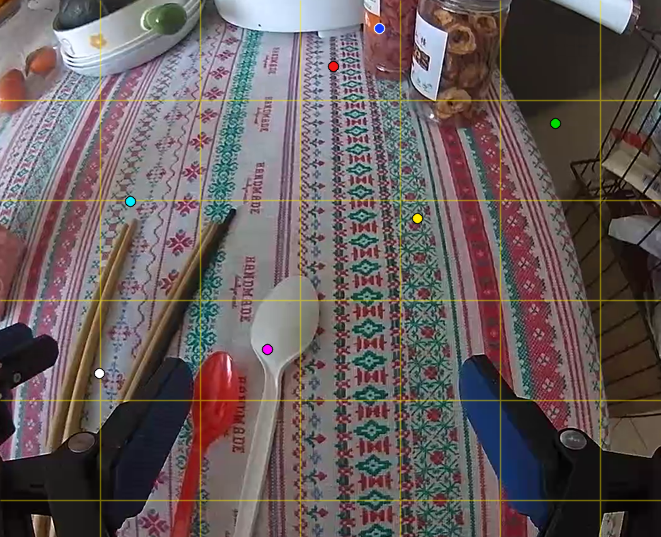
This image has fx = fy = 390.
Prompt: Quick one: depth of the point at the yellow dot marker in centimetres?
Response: 23.0

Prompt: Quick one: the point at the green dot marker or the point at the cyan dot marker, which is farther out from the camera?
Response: point at the green dot marker

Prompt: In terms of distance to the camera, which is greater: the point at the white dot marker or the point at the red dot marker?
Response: point at the red dot marker

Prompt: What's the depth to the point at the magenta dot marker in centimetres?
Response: 19.0

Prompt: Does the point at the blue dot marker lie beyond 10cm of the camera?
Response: Yep.

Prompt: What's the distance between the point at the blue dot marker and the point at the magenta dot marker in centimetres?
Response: 23.4

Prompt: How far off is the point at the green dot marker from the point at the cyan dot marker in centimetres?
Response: 76.3

